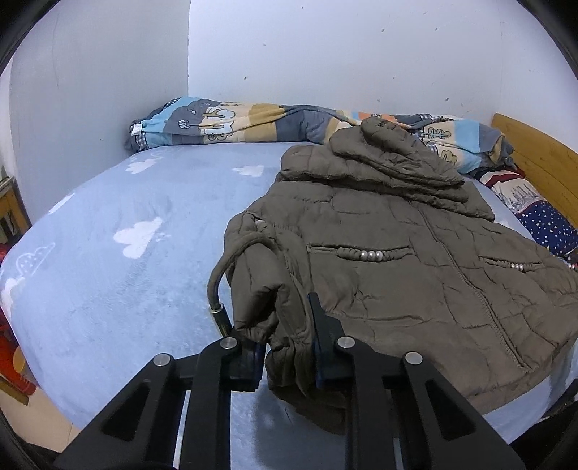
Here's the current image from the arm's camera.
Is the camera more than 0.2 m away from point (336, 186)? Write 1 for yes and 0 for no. 1
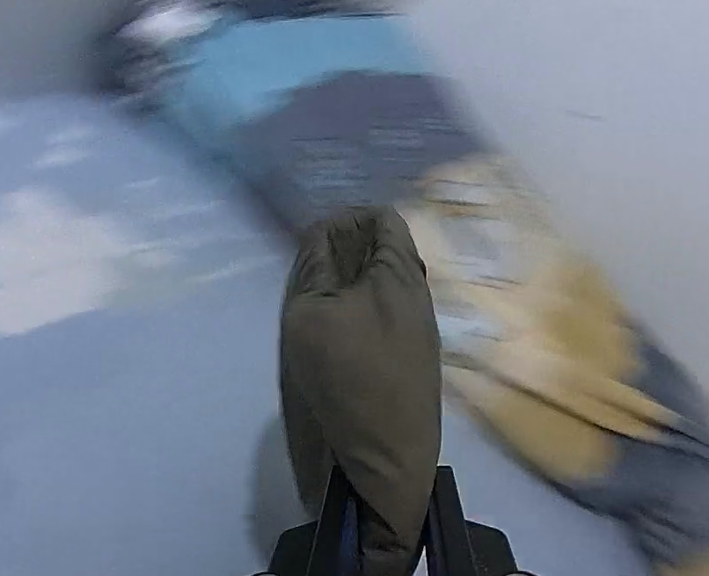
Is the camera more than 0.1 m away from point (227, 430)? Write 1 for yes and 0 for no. 1
